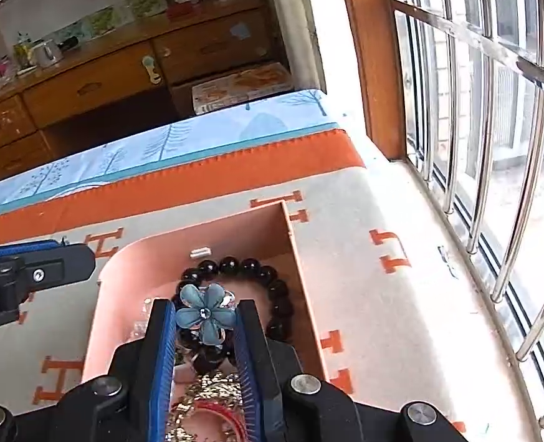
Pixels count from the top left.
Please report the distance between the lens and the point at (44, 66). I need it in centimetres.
approx. 112 cm
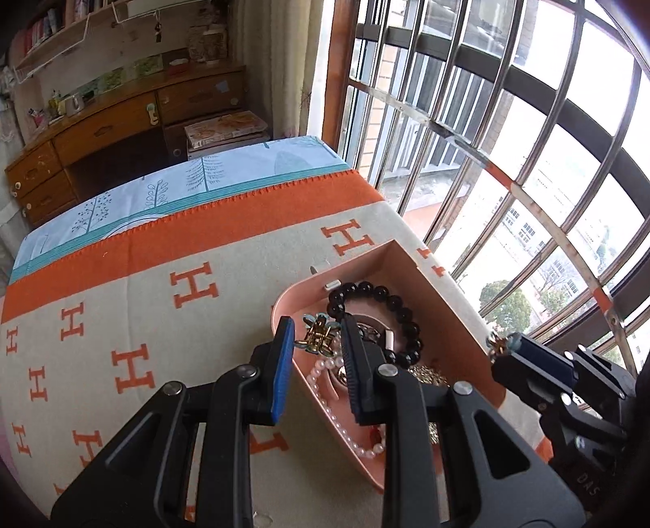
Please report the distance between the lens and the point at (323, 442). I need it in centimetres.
approx. 15 cm
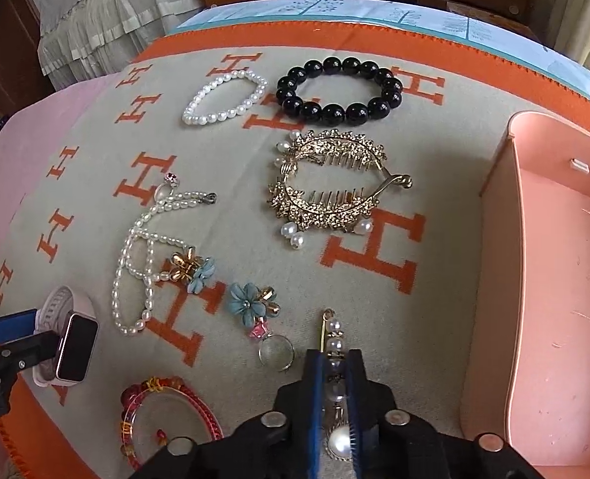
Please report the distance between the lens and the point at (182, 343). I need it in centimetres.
approx. 14 cm
